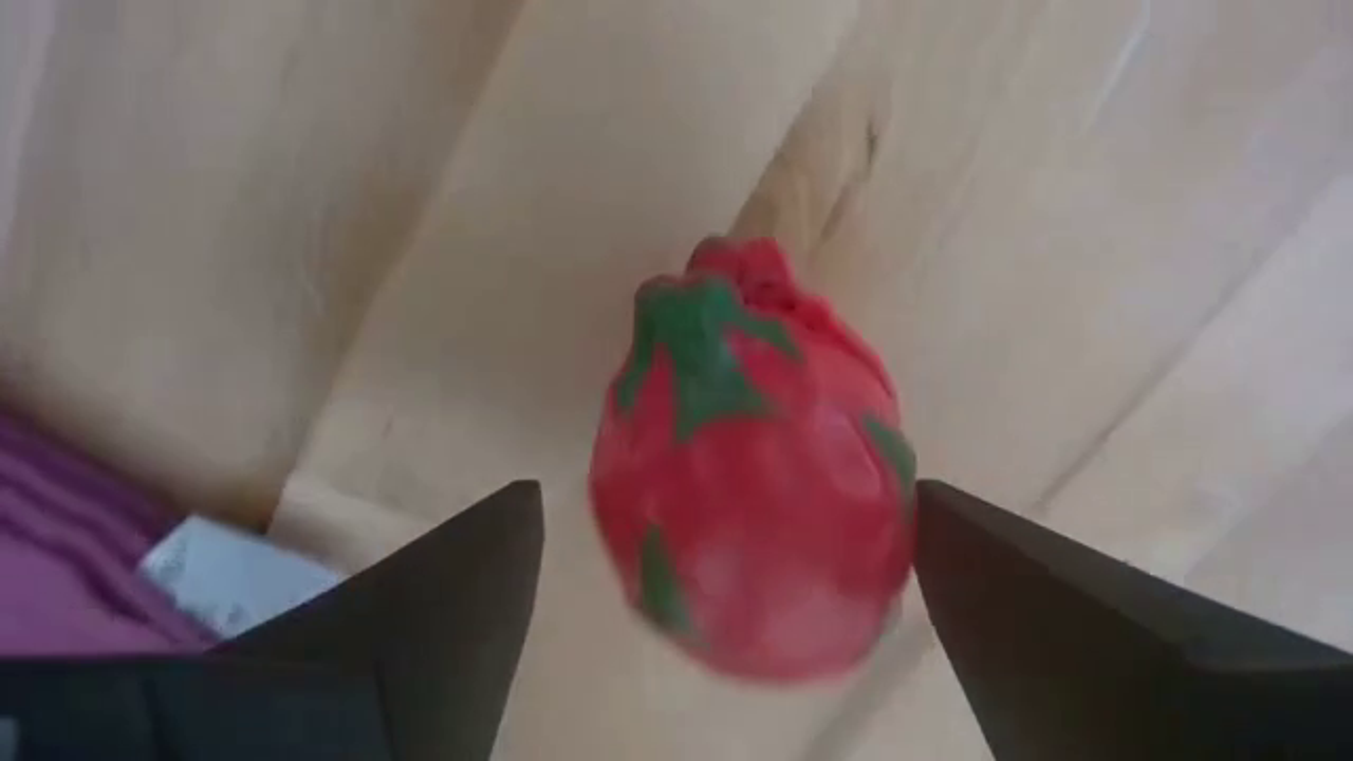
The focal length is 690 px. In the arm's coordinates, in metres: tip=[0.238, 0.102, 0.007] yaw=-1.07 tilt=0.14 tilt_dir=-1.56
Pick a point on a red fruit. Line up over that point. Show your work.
Red fruit: at (753, 493)
Going straight down, the gripper lands at: (737, 501)
Gap right in the image ~ -0.003 m
Gap up in the image ~ 0.017 m
Image right, in the arm's axes = (cos(yaw), sin(yaw)) = (cos(-1.07), sin(-1.07)) = (0.480, -0.877)
Image up, in the arm's axes = (-sin(yaw), cos(yaw)) = (0.877, 0.480)
Move = gap right * image right + gap up * image up = -0.003 * (0.480, -0.877) + 0.017 * (0.877, 0.480) = (0.013, 0.011) m
Goal = tip + move = (0.238, 0.102) + (0.013, 0.011) = (0.251, 0.113) m
Distance to move = sqrt(0.013**2 + 0.011**2) = 0.017 m
Lined up already (within 0.02 m)? 0.017 < 0.02, so yes
